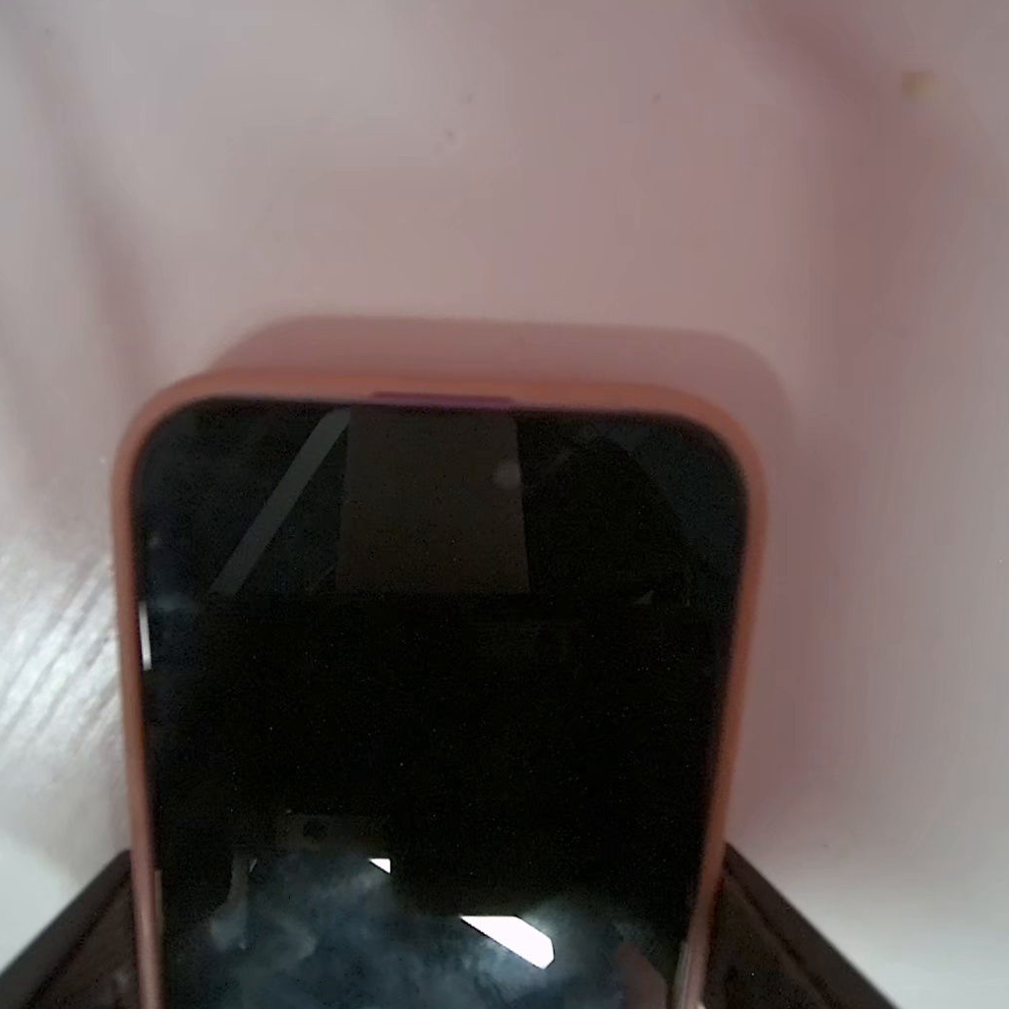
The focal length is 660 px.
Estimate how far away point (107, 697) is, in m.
0.091
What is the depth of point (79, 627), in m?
0.089
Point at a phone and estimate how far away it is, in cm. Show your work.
Pixel: (433, 581)
Endpoints: (126, 735), (733, 735)
Apparent size = 733 − 126 = 607 px
Physical size ≈ 7.4 cm
Distance from the camera = focal length × physical size / apparent size = 660 × 7.4 / 607 = 8.0 cm
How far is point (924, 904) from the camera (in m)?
0.098
